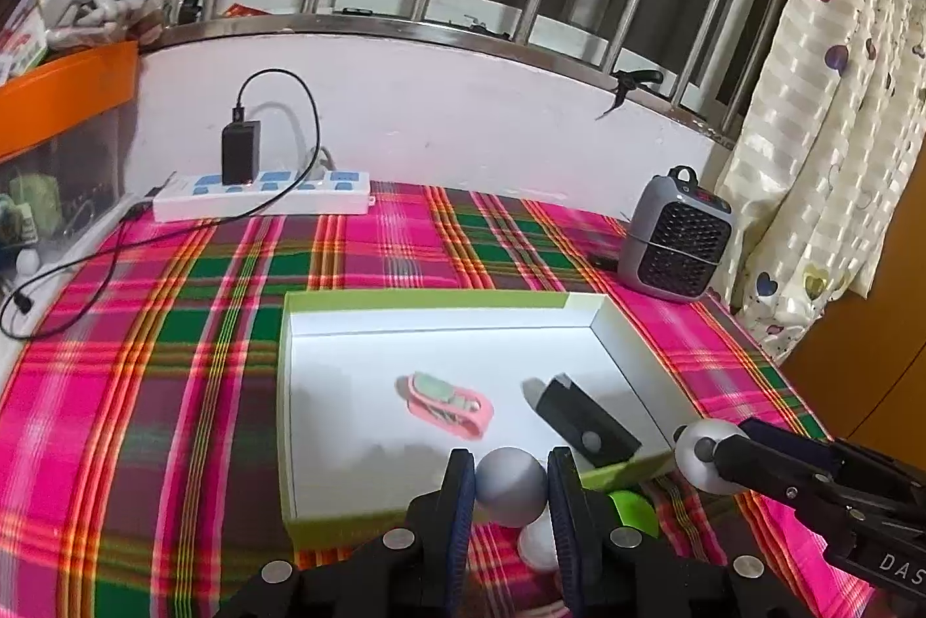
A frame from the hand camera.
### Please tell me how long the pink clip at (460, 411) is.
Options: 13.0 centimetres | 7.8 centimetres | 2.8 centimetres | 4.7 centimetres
4.7 centimetres

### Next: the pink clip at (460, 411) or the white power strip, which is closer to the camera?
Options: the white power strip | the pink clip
the pink clip

